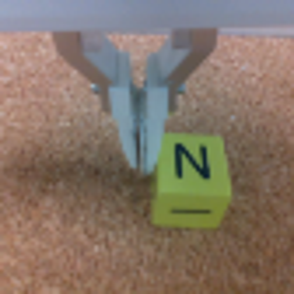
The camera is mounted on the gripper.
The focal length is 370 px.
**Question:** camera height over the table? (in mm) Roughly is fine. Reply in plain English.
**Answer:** The lens's height over the table is 178 mm.

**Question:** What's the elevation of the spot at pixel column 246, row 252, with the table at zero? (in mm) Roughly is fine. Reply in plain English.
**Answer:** Relative to the table, the height of the spot at pixel column 246, row 252 is 0 mm.

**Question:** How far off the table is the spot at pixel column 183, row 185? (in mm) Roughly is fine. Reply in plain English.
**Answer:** Relative to the table, the height of the spot at pixel column 183, row 185 is 34 mm.

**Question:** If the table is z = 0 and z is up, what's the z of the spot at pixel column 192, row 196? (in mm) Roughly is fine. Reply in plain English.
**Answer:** Measured up from the table, the spot at pixel column 192, row 196 is at 31 mm.

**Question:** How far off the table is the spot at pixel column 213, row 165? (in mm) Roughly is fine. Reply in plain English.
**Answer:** Relative to the table, the height of the spot at pixel column 213, row 165 is 35 mm.

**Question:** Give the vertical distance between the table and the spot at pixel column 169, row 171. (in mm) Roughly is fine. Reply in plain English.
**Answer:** Measured up from the table, the spot at pixel column 169, row 171 is at 34 mm.

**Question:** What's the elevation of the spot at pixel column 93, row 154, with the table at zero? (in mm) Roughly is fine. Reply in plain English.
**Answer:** The spot at pixel column 93, row 154 is 0 mm above the table.

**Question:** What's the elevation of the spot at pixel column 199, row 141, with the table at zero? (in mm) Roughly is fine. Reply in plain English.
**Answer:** Relative to the table, the height of the spot at pixel column 199, row 141 is 35 mm.

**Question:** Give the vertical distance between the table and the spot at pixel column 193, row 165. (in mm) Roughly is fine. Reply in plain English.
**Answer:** Measured up from the table, the spot at pixel column 193, row 165 is at 35 mm.

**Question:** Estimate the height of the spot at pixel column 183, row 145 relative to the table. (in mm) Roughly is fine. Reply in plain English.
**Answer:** Measured up from the table, the spot at pixel column 183, row 145 is at 35 mm.

